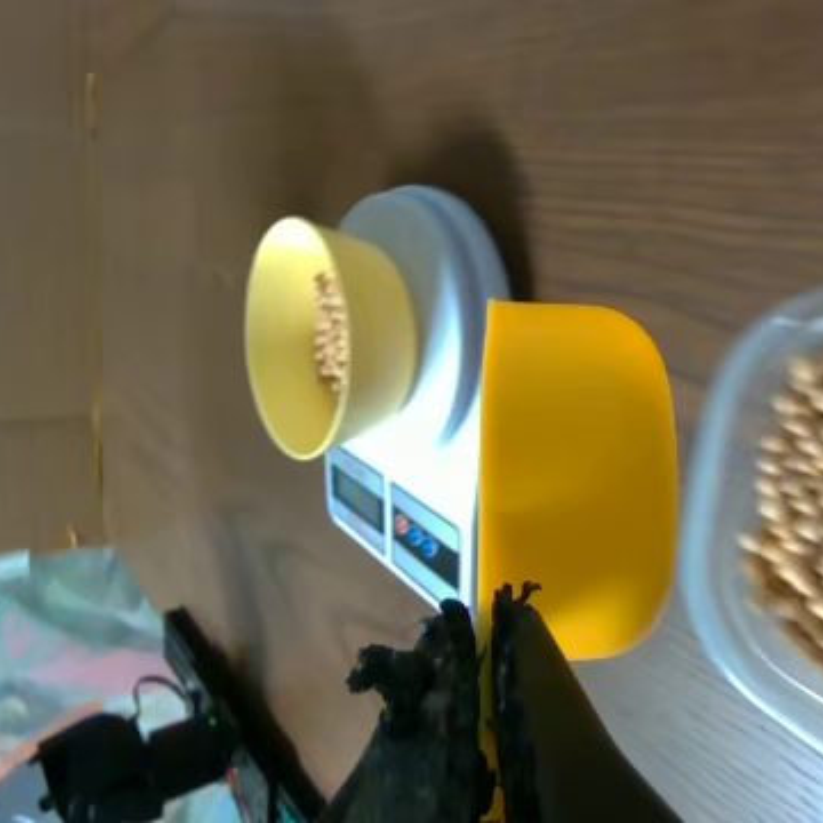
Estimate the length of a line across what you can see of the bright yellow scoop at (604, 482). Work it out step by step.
Actual size ≈ 3.1 cm
Edge pixels: (480, 479), (674, 484)
Size in the image = √((674 − 480)² + (484 − 479)²) = 194 px
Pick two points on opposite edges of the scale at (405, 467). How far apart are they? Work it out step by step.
Actual size ≈ 21.9 cm
Edge pixels: (403, 579), (430, 189)
Size in the image = √((430 − 403)² + (579 − 189)²) = 391 px
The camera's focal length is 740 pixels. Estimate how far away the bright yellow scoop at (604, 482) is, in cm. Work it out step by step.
Distance = focal length × actual size ÷ size in the image = 740 × 3.1 ÷ 194 = 11.8 cm
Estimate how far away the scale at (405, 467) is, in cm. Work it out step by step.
Distance = focal length × actual size ÷ size in the image = 740 × 21.9 ÷ 391 = 41.4 cm
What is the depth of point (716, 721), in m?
0.292
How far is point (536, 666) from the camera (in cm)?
7.6
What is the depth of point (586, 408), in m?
0.117
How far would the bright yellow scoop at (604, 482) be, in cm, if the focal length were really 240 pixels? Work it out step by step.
Distance = focal length × actual size ÷ size in the image = 240 × 3.1 ÷ 194 = 3.8 cm
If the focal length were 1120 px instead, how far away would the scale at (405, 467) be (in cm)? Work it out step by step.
Distance = focal length × actual size ÷ size in the image = 1120 × 21.9 ÷ 391 = 62.7 cm
